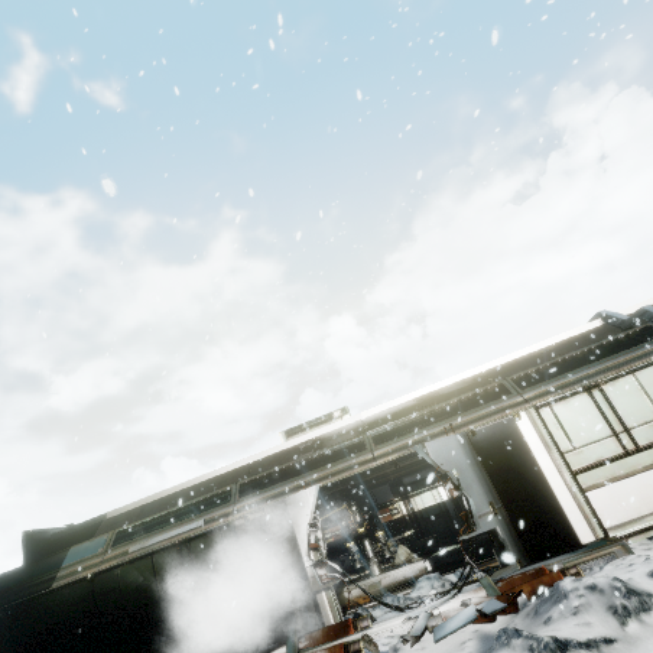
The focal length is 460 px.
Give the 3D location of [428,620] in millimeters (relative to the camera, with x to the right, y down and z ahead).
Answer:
(1670, 4960, 7793)

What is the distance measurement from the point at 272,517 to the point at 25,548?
8.73 meters

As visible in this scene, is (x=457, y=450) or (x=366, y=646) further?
(x=457, y=450)

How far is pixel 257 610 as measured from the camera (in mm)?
9812

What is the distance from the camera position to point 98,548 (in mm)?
11428

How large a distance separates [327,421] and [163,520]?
673cm

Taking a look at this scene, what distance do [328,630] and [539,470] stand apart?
208 inches

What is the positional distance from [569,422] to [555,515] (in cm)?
187

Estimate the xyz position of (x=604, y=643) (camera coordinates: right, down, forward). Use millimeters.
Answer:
(3170, 3676, 5504)

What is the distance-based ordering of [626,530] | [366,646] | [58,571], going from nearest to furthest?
1. [366,646]
2. [626,530]
3. [58,571]

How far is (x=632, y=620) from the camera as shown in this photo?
5.74 metres

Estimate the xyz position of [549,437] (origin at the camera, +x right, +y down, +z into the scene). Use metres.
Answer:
(4.60, 2.36, 9.98)

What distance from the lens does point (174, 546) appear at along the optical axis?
10.3m

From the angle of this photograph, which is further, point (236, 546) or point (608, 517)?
point (236, 546)

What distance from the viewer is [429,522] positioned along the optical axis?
17.3 meters

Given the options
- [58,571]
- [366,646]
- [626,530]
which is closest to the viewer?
[366,646]

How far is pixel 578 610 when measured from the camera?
6.08 m

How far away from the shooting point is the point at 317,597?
9614mm

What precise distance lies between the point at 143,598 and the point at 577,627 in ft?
28.5

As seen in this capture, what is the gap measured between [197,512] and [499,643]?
12239 millimetres

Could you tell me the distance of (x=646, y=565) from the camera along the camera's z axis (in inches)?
260

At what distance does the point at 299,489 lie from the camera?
1069cm

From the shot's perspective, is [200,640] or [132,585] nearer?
[200,640]
